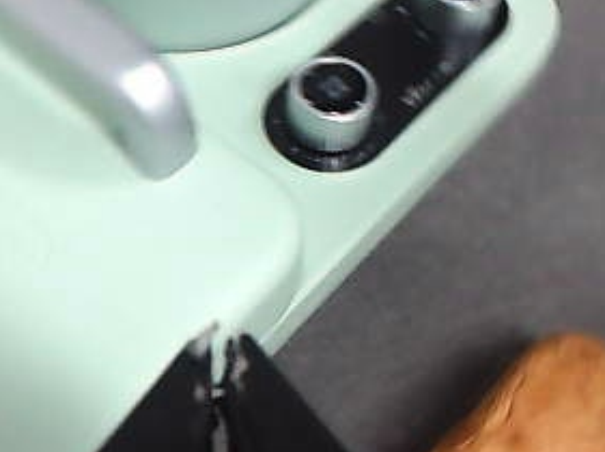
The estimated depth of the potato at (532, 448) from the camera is 0.342 metres.
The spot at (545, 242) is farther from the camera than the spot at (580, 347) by 0.065 metres.
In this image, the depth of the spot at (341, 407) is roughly 0.384 metres.
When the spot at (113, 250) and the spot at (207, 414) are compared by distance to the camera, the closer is the spot at (207, 414).
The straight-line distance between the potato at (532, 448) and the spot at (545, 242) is 0.117 metres.
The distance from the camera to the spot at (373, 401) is 0.387 metres.
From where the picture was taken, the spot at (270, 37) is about 0.408 metres away.
